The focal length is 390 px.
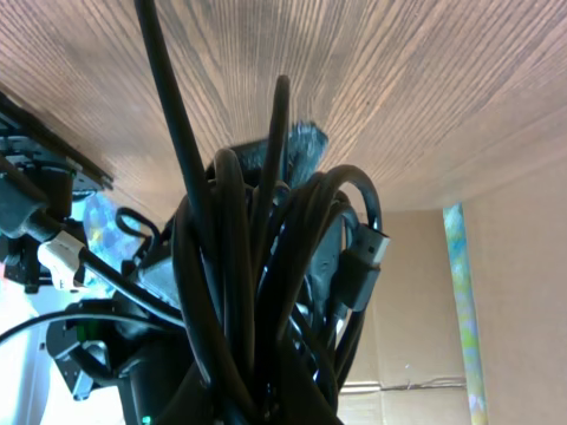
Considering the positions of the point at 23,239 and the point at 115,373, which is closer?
the point at 115,373

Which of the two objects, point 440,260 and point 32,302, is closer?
point 32,302

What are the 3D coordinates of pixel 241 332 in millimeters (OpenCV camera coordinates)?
(-9, 24, 78)

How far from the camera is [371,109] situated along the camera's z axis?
42.2 cm

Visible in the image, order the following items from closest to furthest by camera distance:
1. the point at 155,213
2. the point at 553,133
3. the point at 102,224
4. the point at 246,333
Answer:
the point at 246,333 → the point at 553,133 → the point at 155,213 → the point at 102,224

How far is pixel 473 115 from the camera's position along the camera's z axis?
1.496 ft

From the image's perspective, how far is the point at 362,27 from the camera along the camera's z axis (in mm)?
287

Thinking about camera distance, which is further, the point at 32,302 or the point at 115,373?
the point at 32,302

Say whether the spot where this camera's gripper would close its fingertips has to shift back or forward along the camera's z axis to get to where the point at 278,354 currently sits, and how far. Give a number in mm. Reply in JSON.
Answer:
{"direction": "back", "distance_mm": 17}

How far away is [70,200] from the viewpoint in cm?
44.9

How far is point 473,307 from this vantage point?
0.933 m

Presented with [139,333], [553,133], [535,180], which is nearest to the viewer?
[139,333]

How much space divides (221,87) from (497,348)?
0.813 metres

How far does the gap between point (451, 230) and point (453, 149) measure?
489 mm

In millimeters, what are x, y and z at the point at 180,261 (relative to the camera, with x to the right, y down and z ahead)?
(-22, 11, 81)

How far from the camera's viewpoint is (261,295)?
0.088m

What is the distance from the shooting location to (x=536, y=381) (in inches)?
28.95

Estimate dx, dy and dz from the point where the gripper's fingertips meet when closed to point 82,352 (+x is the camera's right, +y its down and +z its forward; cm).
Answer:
(-15.1, 7.7, 19.6)

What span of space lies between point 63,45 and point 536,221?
778 mm

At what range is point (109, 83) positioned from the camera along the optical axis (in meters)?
0.330

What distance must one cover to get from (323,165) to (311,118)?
0.174 metres

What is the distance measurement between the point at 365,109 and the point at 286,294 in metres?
0.367

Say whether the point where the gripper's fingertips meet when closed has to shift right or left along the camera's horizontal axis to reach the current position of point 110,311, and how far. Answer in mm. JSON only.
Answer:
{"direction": "left", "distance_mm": 126}

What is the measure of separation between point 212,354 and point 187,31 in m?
0.264

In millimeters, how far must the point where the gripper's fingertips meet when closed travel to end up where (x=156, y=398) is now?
195

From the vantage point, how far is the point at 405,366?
3.089 feet

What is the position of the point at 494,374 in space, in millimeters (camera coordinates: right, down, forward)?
(451, 349, 852)
